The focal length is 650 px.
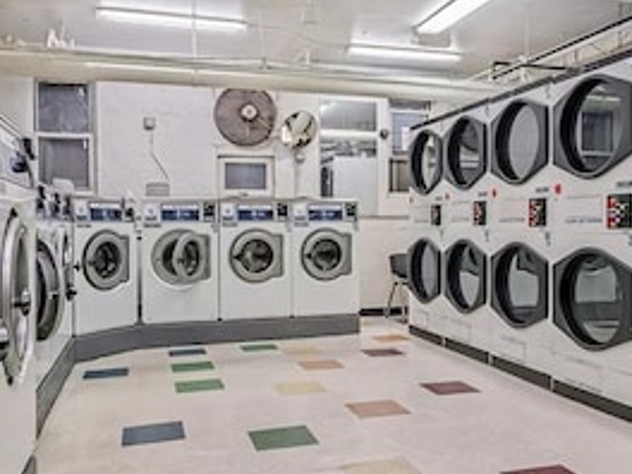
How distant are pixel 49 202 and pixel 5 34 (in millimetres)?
3324

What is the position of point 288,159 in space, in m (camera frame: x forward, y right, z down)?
(6.51, -0.26, -0.77)

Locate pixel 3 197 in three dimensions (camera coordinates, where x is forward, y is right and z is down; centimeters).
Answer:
(173, -81, -10)

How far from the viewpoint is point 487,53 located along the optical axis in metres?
6.16

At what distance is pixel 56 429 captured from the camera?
2.89 m

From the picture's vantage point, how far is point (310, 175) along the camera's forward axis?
659 cm

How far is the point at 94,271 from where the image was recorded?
4516 millimetres

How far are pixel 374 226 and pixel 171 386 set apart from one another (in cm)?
345

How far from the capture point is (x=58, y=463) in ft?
8.10

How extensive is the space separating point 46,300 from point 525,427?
2145 millimetres

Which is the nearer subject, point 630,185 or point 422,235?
point 630,185

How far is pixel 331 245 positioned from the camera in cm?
514

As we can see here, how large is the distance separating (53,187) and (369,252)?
3.58 meters

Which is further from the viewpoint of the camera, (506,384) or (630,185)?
(506,384)

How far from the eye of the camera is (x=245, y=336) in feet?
16.1

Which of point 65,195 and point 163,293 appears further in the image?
point 163,293

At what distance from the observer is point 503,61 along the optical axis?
631cm

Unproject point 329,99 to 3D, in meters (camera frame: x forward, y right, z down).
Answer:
(6.77, 0.15, -1.43)

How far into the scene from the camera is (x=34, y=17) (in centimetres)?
531

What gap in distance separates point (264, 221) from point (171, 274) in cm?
79

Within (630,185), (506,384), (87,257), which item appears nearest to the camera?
(630,185)

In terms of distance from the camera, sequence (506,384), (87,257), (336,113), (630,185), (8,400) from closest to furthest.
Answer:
(8,400), (630,185), (506,384), (87,257), (336,113)

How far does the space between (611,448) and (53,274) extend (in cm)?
250
